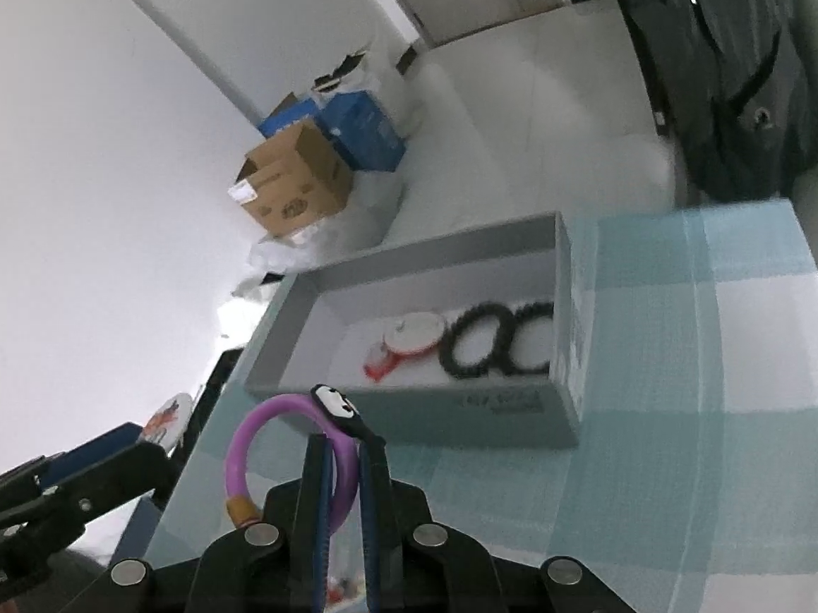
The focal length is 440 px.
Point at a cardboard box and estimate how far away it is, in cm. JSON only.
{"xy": [293, 181], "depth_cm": 107.4}
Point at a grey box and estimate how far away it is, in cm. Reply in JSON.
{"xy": [328, 314], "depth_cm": 31.6}
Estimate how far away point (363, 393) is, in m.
0.197
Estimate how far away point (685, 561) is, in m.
0.114
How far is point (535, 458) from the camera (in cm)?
18.8
